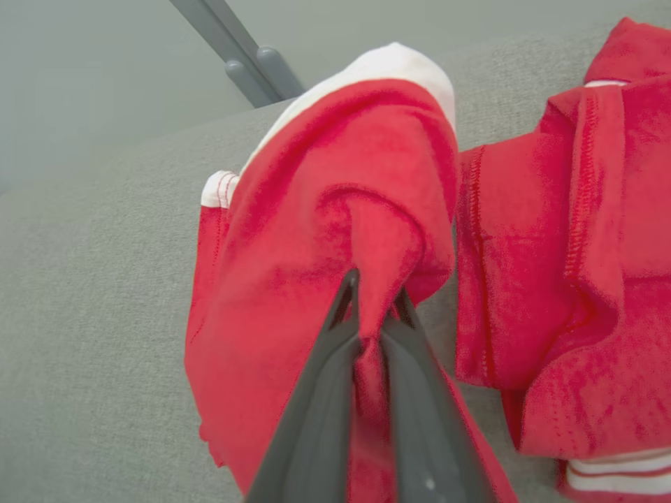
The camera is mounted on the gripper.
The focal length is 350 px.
how far is the spot at pixel (x=566, y=425) from the spot at pixel (x=637, y=330) in real life
[centimeters] No need to be exact.

The actual distance between the spot at pixel (x=637, y=330) and the spot at pixel (x=566, y=425) is close to 4 centimeters.

Please tell me the depth of the spot at pixel (x=113, y=195) as seen from the camera. [centimeters] No need to be exact.

The camera's distance to the spot at pixel (x=113, y=195) comes out to 33 centimeters.

Distance from the spot at pixel (x=113, y=195) to the spot at pixel (x=637, y=147)? [centimeters] No need to be exact.

The estimated distance from the spot at pixel (x=113, y=195) to the spot at pixel (x=637, y=147) is 39 centimeters.

I want to know how far the spot at pixel (x=609, y=61) is from the camera. [centimeters] No need to be exact.

The spot at pixel (x=609, y=61) appears at a camera distance of 16 centimeters.

Estimate the real-world distance between the spot at pixel (x=609, y=61) and the spot at pixel (x=91, y=270). [centimeters] No need to be exact.

The segment joining the spot at pixel (x=609, y=61) and the spot at pixel (x=91, y=270) has a length of 38 centimeters.

distance from camera to the spot at pixel (x=24, y=212)? [centimeters] No need to be exact.

The scene depth at the spot at pixel (x=24, y=212) is 40 centimeters.

From where this photo was taken, how far away is the spot at pixel (x=637, y=330)? [centimeters] No need to be exact.

Relative to the camera, the spot at pixel (x=637, y=330) sits at a depth of 11 centimeters.

